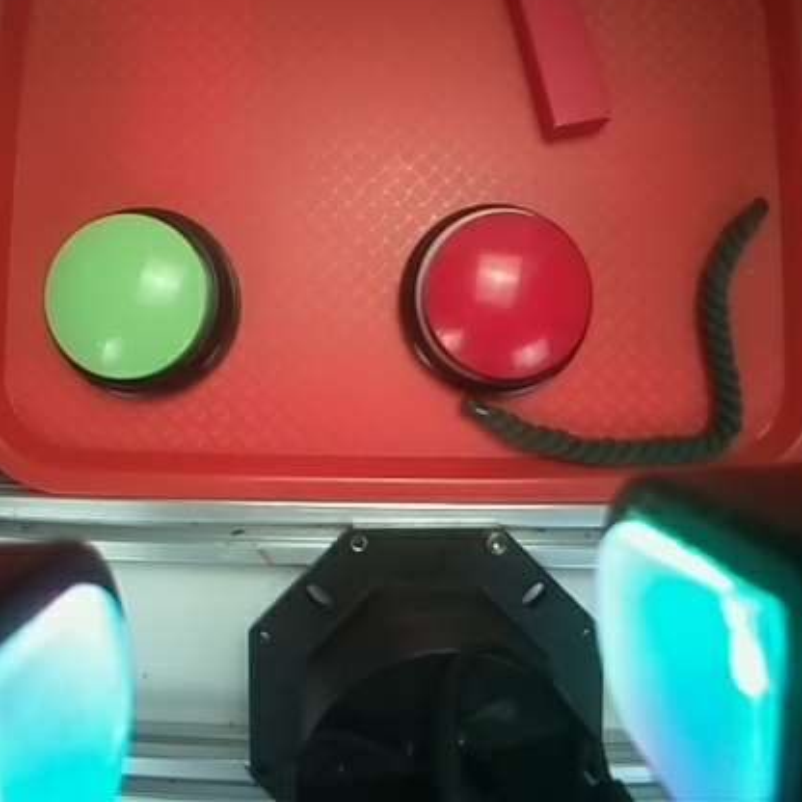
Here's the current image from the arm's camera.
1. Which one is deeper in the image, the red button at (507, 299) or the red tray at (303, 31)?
The red tray, it's more distant.
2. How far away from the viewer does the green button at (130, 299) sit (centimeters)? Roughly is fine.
The depth is 26 cm.
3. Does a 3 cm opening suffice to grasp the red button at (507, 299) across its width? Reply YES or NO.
NO.
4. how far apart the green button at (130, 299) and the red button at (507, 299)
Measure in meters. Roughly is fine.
Straight line: 0.15 m.
